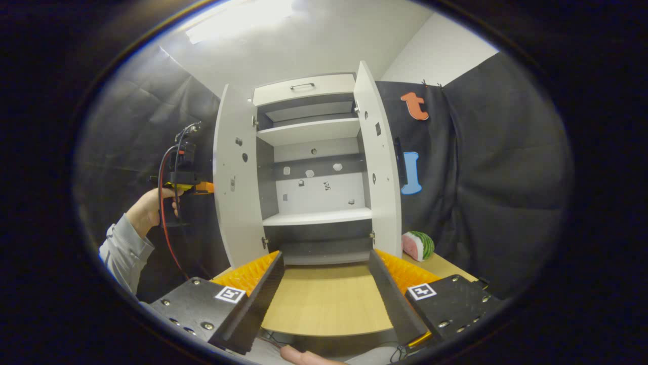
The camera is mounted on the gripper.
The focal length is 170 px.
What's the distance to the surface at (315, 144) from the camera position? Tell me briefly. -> 37.2 inches or so.
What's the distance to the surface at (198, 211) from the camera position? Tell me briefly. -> Its depth is about 29.7 inches.
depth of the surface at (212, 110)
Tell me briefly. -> 32.1 inches, roughly.
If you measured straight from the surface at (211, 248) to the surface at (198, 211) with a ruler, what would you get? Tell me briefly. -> Straight line: 10.7 inches.
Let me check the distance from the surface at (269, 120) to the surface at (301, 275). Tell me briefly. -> Approximately 38.2 inches.
